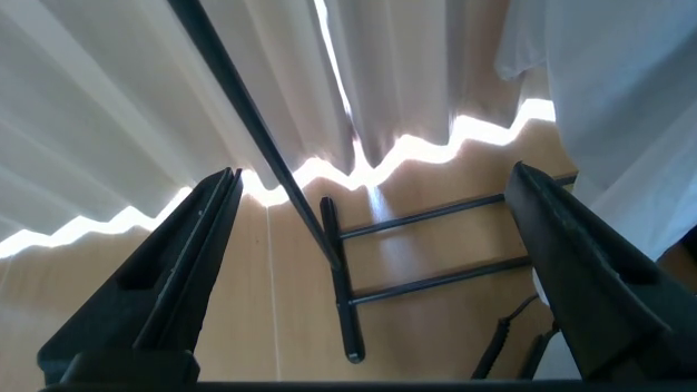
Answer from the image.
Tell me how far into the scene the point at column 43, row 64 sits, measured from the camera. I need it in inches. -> 24.5
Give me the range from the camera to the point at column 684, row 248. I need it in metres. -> 0.749
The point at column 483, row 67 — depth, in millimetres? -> 772
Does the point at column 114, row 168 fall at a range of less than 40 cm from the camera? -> no
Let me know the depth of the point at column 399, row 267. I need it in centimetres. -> 81.5
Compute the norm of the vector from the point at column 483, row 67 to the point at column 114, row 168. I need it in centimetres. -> 88.1
